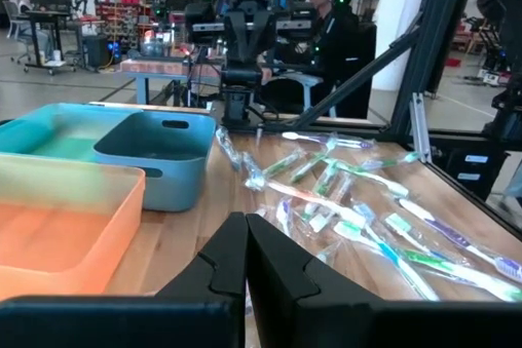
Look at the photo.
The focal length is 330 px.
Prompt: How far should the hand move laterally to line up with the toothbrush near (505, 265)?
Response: 30.0 centimeters right

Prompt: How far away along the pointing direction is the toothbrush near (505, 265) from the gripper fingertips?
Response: 20.3 centimeters

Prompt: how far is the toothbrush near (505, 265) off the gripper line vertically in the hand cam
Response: 15.4 centimeters down

